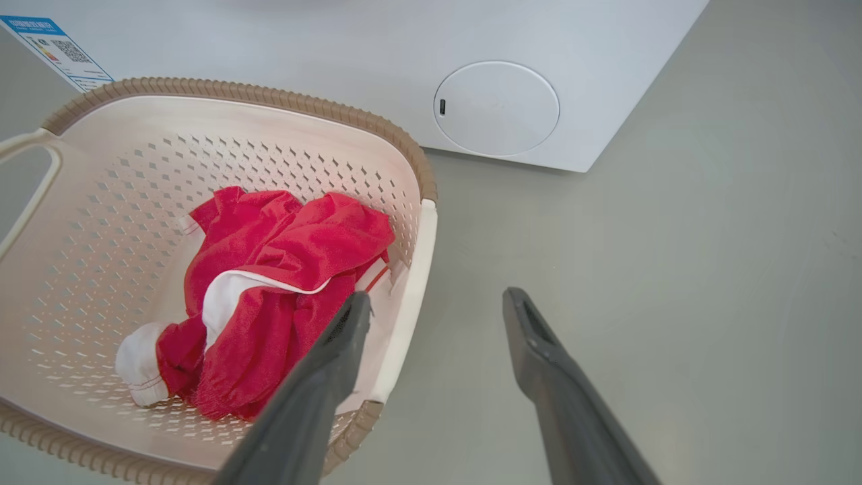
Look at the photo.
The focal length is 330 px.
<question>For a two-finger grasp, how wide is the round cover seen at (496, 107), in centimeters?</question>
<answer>approx. 10.5 centimeters</answer>
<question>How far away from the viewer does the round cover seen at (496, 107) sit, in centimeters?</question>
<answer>approx. 28.0 centimeters</answer>
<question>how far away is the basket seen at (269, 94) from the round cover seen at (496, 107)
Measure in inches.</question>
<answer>approx. 6.9 inches</answer>
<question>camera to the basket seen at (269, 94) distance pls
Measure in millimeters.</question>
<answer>approx. 226 millimeters</answer>
